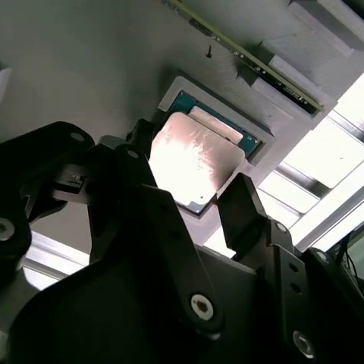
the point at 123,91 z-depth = 14.4 cm
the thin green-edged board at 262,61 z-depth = 12.2 cm
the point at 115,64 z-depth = 13.8 cm
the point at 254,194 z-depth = 14.4 cm
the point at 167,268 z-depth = 7.0 cm
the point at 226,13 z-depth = 12.8 cm
